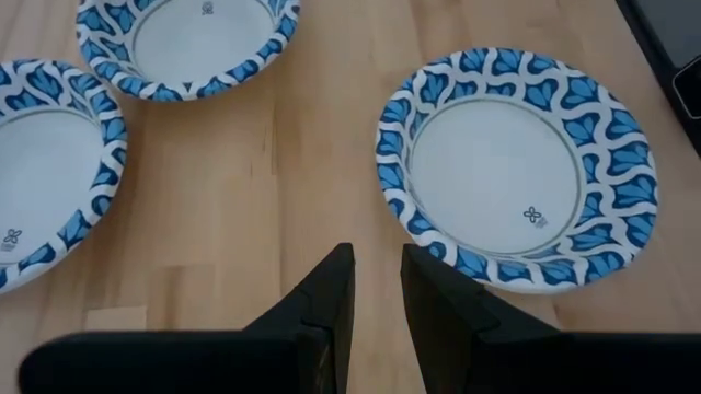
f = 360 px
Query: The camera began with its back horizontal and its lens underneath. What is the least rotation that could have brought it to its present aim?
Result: 23 deg
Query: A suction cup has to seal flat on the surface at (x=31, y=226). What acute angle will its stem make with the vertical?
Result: 3 deg
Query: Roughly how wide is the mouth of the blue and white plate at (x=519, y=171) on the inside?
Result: 6.6 inches
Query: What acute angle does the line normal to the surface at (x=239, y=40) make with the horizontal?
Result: 84 deg
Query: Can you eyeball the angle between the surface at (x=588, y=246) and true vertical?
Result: 30 deg
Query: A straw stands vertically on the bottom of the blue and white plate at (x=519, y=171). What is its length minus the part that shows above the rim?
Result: 1.6 inches
